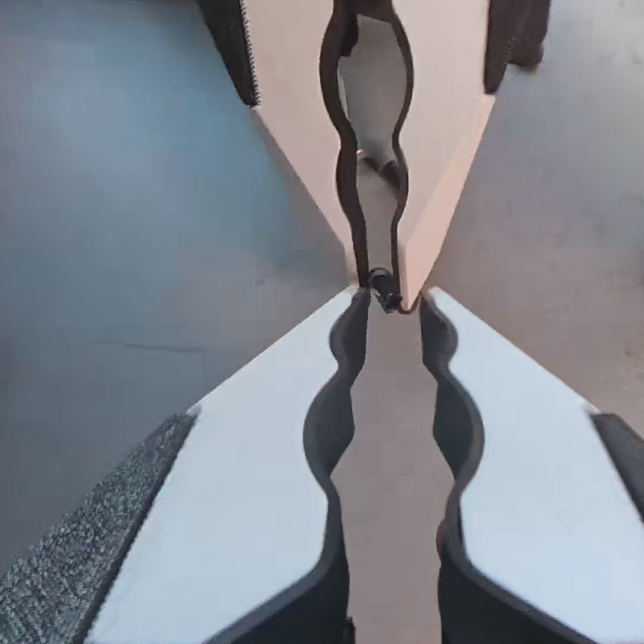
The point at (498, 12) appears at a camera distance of 14.7 centimeters.
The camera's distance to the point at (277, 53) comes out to 16.3 centimeters.
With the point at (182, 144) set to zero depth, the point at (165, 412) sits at -4.1 centimeters.
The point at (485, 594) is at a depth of 6.5 centimeters.
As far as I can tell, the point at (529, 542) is 7.0 centimeters from the camera.
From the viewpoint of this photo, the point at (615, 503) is 7.4 centimeters away.
